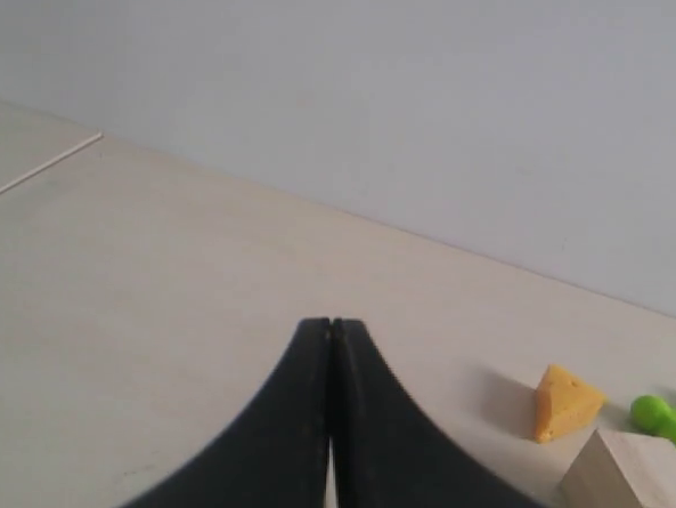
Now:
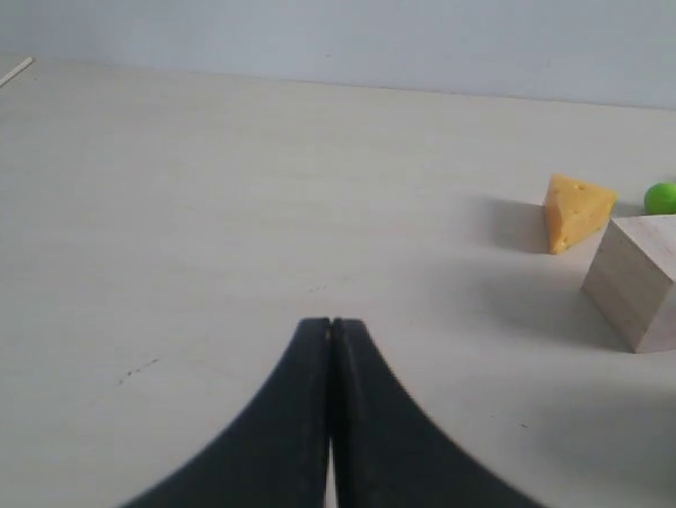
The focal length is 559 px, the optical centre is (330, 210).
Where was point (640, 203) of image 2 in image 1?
[627, 408]
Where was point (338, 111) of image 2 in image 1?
[362, 245]
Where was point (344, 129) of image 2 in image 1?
[365, 266]
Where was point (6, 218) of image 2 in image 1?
[46, 287]
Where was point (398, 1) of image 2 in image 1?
[437, 162]
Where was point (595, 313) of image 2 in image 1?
out of view
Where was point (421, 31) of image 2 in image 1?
[452, 192]
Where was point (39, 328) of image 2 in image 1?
[53, 407]
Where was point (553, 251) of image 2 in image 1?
[538, 440]
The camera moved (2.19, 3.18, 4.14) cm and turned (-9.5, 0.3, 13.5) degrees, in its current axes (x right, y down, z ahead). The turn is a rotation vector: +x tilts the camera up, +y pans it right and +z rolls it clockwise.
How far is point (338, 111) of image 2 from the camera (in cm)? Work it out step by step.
In image 1: (362, 245)
Lens distortion: small
With the camera's turn undone = (362, 245) rotated by (9.5, -0.3, -13.5) degrees = (356, 145)
Disparity in y = 145 - 111 = 34 px
Pixels from centre = 145 - 210 = -65 px
Depth = (focal length * move down - pixels from centre * move ahead) / disparity = (559 * 3.18 - (-65) * 4.14) / 34 = (1777.62 - (-269.1)) / 34 = 2046.72 / 34 = 60.2 cm
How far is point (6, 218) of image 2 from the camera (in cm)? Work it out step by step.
In image 1: (46, 287)
Lens distortion: small
With the camera's turn undone = (46, 287) rotated by (9.5, -0.3, -13.5) degrees = (62, 258)
Disparity in x = 62 - 6 = 56 px
Pixels from centre = 62 - 330 = -268 px
Depth = (focal length * move right - pixels from centre * move ahead) / disparity = (559 * 2.19 - (-268) * 4.14) / 56 = (1224.21 - (-1109.52)) / 56 = 2333.73 / 56 = 41.7 cm
